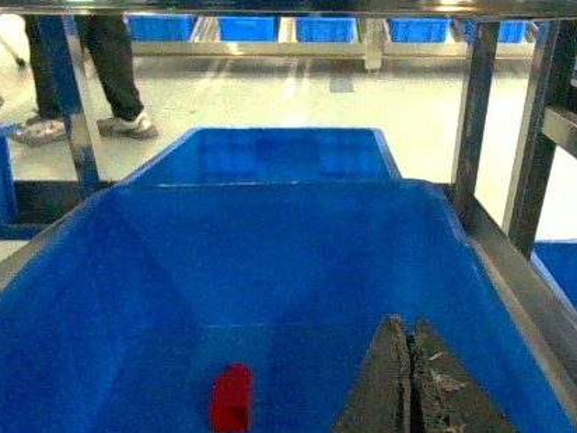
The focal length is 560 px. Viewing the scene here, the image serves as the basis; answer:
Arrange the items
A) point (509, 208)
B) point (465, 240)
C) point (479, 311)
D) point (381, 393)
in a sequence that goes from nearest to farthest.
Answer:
point (381, 393) < point (479, 311) < point (465, 240) < point (509, 208)

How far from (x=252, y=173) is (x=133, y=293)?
0.470m

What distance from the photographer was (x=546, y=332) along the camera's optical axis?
0.595 meters

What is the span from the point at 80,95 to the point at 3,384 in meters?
0.663

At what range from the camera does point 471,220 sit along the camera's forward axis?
0.858 meters

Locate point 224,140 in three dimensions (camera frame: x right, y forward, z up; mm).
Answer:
(-109, 996, 131)

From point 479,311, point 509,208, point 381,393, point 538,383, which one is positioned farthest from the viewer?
point 509,208

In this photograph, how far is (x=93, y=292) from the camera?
0.500 m

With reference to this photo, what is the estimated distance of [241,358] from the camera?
572 mm

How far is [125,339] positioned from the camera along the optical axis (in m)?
0.569

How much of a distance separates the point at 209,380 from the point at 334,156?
0.547m

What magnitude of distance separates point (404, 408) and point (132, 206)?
519 millimetres

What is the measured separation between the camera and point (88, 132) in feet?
3.194

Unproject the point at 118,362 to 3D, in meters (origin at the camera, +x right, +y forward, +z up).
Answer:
(-0.160, 0.555, -0.138)

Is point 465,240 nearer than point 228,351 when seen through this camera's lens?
Yes

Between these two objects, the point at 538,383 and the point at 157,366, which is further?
the point at 157,366

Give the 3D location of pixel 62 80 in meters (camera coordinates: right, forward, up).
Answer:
(-0.353, 0.927, 0.214)

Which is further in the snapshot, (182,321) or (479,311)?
(182,321)

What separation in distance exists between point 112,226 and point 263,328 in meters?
0.188

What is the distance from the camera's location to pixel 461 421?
0.073 m

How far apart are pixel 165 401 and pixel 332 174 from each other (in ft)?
1.884

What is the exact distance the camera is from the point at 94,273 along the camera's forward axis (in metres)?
0.505

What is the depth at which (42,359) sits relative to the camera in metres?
0.419
